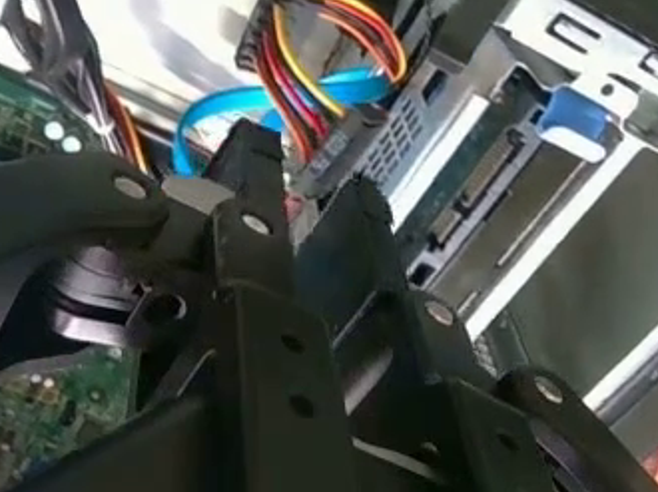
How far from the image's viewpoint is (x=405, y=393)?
0.365 feet

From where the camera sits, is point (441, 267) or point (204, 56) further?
point (204, 56)

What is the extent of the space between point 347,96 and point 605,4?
9.3 centimetres

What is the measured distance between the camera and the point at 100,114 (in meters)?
0.276

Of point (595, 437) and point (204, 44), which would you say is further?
point (204, 44)

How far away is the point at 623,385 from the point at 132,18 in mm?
239

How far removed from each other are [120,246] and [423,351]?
4.5 centimetres

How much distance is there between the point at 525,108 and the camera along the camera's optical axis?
0.206 m

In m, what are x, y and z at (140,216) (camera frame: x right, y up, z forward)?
(-0.026, 0.004, 0.107)

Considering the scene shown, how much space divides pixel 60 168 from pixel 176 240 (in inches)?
0.74

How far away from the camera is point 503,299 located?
0.236m

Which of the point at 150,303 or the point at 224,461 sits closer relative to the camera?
the point at 224,461

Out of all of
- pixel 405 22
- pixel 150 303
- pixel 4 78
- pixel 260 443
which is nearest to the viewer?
pixel 260 443

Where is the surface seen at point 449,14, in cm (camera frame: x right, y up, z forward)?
(2.6, 5.0, 17.4)

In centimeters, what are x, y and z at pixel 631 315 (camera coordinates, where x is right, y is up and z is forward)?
(9.2, -2.1, 25.2)

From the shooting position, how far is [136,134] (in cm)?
29.8

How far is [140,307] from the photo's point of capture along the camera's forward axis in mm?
108

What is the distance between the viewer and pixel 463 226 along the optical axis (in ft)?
0.731

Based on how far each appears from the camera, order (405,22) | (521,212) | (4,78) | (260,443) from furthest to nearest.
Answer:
1. (4,78)
2. (405,22)
3. (521,212)
4. (260,443)

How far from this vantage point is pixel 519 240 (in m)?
0.228

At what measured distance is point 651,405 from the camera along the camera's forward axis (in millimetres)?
238

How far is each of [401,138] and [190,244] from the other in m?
0.145
